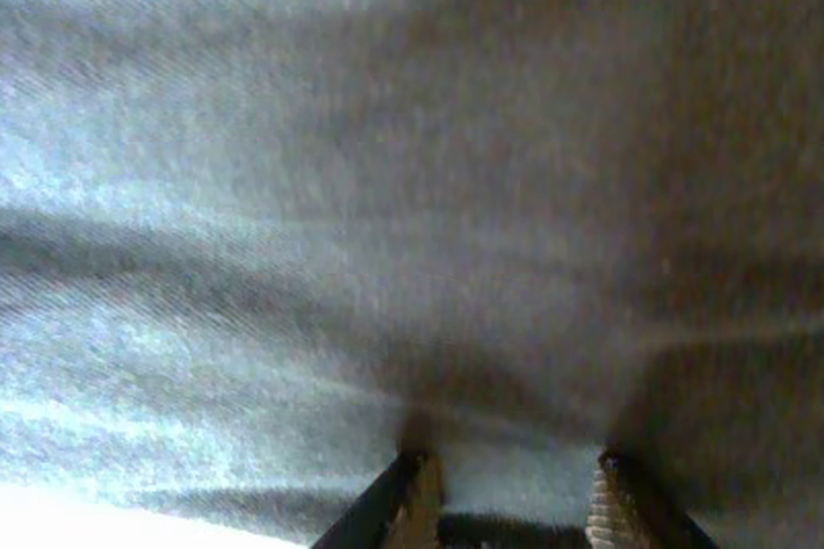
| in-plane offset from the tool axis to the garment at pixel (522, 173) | right 0.1 cm, up 4.5 cm |
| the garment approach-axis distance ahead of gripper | 0.6 cm |
